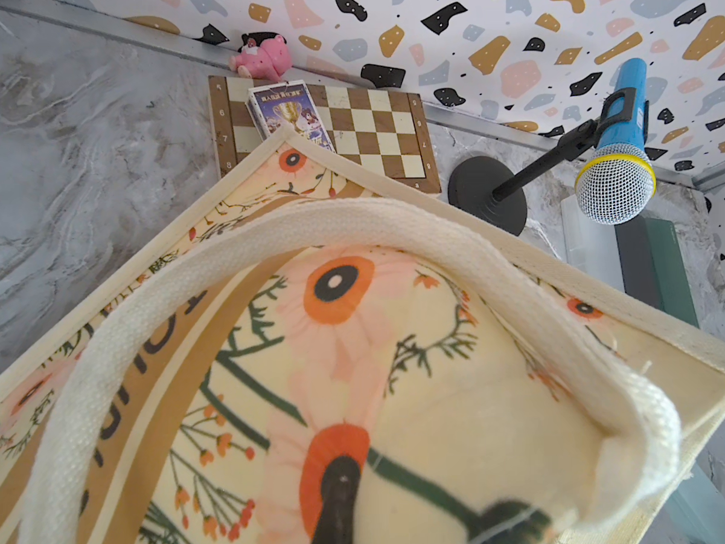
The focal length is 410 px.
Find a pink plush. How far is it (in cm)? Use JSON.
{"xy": [263, 62], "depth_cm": 42.2}
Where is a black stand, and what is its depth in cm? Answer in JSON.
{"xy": [485, 190], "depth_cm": 50.6}
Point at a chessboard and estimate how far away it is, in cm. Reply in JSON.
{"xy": [376, 123], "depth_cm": 44.4}
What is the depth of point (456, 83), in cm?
52.3
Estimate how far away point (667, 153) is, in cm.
68.8
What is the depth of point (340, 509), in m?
0.09
